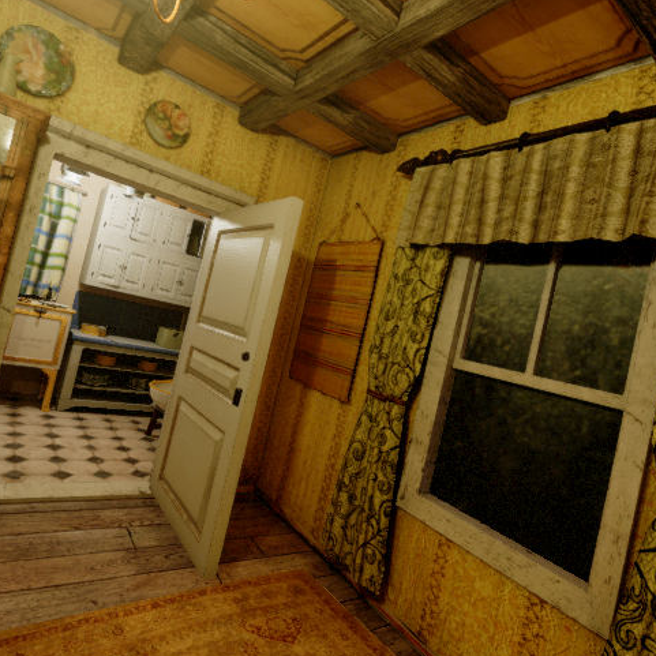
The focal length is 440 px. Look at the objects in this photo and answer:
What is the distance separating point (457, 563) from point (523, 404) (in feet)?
2.73

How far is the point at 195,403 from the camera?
2.84 metres

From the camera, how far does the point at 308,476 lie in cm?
316

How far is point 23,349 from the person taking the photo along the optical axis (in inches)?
166

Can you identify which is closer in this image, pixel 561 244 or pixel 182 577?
pixel 561 244

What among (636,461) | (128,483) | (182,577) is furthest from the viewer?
(128,483)

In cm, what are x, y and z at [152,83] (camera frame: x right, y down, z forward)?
(-116, -161, 279)

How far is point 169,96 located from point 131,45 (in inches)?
17.5

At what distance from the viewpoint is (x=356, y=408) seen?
291 cm

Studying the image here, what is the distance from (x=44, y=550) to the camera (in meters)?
2.27

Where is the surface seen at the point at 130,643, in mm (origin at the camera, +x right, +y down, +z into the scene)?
(-820, 1297, 1818)

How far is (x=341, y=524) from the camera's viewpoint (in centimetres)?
266

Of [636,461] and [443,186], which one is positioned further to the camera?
[443,186]

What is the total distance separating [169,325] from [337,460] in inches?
140

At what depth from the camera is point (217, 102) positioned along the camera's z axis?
3.06 metres

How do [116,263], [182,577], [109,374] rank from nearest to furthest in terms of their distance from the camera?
1. [182,577]
2. [116,263]
3. [109,374]

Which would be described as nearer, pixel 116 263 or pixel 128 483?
pixel 128 483

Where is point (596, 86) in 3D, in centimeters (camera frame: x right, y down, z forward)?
(125, -113, 205)

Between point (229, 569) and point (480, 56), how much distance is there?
3.03m

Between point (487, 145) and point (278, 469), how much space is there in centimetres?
268

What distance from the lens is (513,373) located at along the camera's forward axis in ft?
7.15

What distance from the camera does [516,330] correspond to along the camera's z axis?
225 cm

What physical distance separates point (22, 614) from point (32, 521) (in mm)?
782
